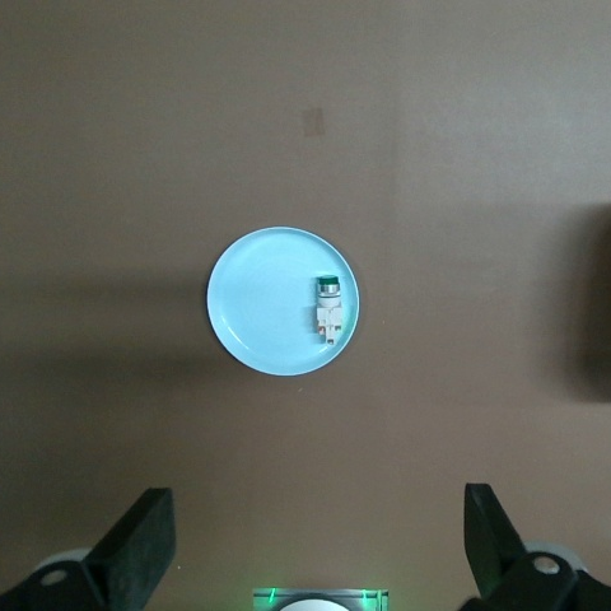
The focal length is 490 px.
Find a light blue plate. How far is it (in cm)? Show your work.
Location: (262, 289)
Edges: (208, 301), (358, 301)
Apparent size = 358 - 208 = 150 px
Actual size ≈ 18.4 cm
Depth = focal length × actual size / apparent size = 490 × 18.4 / 150 = 60.1 cm
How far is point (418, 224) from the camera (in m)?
0.594
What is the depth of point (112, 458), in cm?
66.6
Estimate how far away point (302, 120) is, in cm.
56.7
